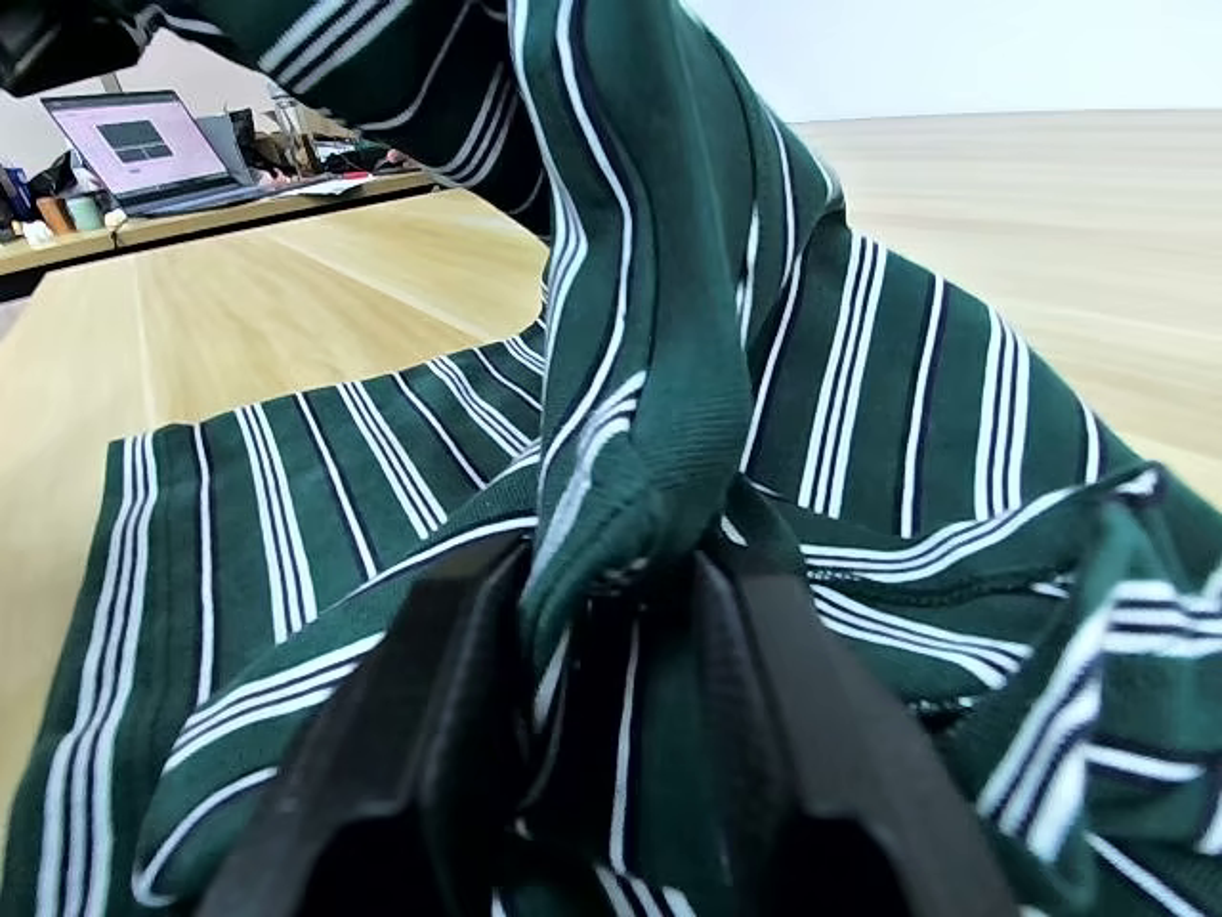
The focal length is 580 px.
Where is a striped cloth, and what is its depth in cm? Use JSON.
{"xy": [739, 373], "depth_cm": 9.0}
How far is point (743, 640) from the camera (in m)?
0.068
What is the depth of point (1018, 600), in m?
0.108
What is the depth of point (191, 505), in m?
0.192
